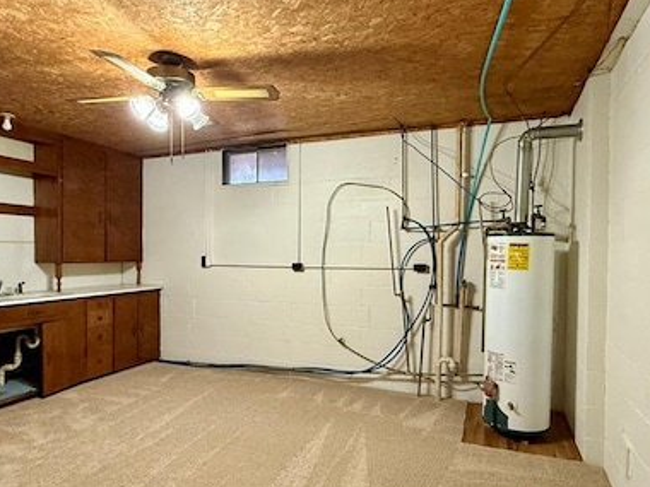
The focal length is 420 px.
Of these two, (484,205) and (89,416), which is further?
(484,205)

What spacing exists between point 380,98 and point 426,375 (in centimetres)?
234

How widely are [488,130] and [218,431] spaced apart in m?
3.00

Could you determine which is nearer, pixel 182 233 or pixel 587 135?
pixel 587 135

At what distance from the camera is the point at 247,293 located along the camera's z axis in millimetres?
4348

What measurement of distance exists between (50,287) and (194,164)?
190 centimetres

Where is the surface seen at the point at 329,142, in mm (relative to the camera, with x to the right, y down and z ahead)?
(38, -954, 4038)

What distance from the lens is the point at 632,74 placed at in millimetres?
2007

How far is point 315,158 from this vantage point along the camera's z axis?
4.08 meters

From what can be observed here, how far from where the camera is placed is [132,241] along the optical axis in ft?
15.4

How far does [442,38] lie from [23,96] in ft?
9.27

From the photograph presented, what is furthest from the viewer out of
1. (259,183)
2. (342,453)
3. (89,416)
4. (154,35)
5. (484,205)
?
(259,183)

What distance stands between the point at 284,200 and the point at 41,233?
7.68 ft

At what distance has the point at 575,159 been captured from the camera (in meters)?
3.09

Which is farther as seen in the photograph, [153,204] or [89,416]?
[153,204]

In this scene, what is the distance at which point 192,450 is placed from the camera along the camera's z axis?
8.19 feet

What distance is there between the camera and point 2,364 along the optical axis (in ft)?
11.4

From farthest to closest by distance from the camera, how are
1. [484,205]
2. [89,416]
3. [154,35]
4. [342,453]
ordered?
[484,205], [89,416], [342,453], [154,35]

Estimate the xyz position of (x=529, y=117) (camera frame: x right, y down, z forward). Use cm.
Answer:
(164, -101, 342)

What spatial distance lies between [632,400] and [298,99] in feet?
8.68

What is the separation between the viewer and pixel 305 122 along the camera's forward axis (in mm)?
3606

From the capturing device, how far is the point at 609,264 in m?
2.35

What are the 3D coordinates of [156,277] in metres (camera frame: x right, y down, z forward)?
(-1.94, 0.40, 4.77)
